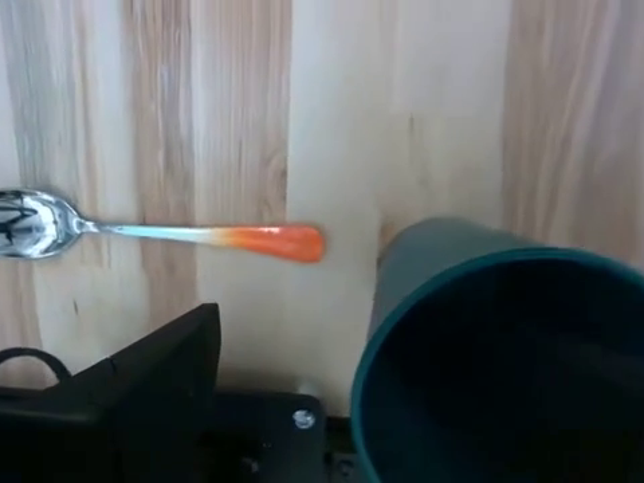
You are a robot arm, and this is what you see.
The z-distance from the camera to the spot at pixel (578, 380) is 7.1 cm.
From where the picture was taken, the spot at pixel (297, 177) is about 20.5 cm away.
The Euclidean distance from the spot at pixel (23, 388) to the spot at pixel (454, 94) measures 28.1 cm.
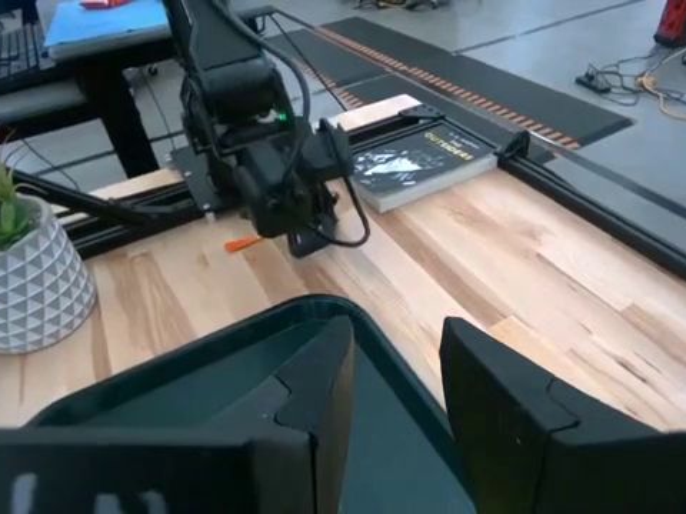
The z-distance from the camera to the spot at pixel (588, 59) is 351.7 cm.
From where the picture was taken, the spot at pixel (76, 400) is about 43.9 cm away.
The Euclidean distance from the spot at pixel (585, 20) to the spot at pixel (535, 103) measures 193.3 cm.
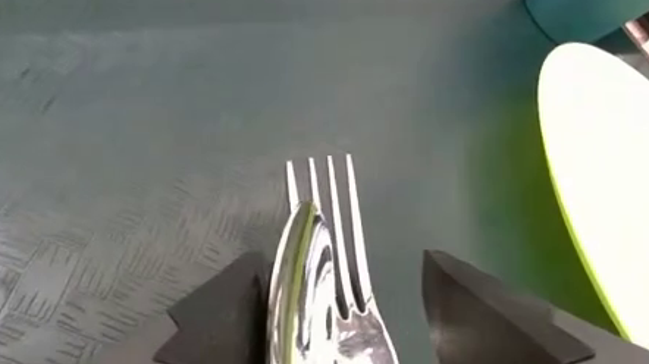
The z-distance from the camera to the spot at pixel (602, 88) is 29.0 cm.
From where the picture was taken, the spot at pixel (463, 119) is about 21.6 cm away.
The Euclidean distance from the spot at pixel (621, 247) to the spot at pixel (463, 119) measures 10.2 cm.
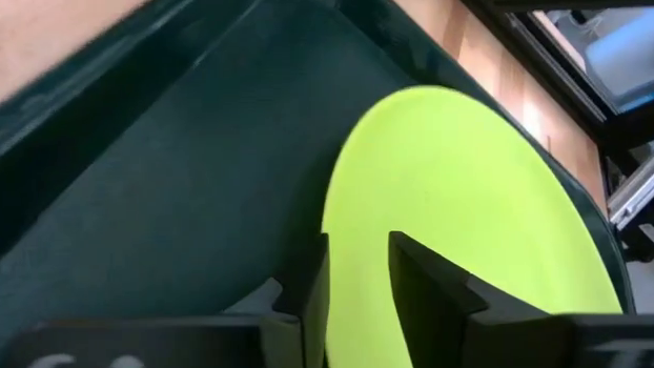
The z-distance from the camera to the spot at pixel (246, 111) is 15.4 cm.
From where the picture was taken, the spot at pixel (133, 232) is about 11.3 cm away.
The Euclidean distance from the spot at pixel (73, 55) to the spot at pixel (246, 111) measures 6.6 cm.
